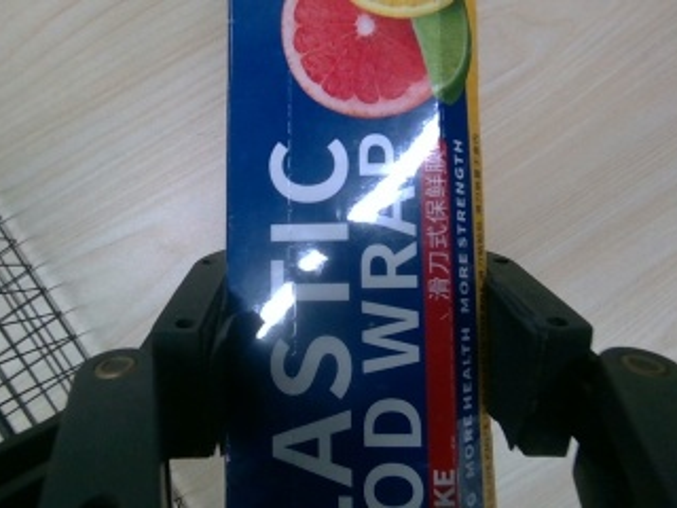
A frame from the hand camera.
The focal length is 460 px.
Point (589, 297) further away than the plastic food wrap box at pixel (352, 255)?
yes
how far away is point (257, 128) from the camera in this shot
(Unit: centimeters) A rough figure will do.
Point (257, 128) sits 7 centimeters from the camera.
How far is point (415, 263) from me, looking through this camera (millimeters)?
Measured from the camera, point (415, 263) is 73 millimeters away.
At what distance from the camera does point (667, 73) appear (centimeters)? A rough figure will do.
In camera coordinates, point (667, 73) has a depth of 24 centimeters.
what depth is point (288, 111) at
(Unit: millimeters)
The range from the camera to point (288, 111) is 74 millimeters.
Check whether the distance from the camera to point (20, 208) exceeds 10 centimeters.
yes
